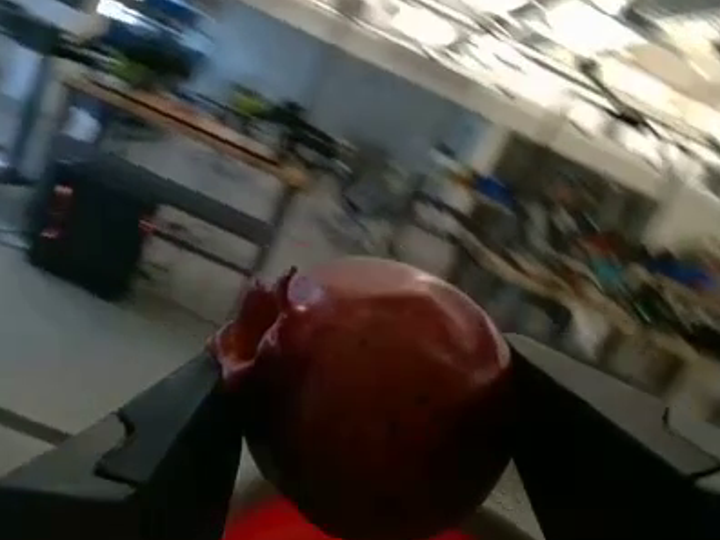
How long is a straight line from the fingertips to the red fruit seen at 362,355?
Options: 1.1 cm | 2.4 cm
2.4 cm
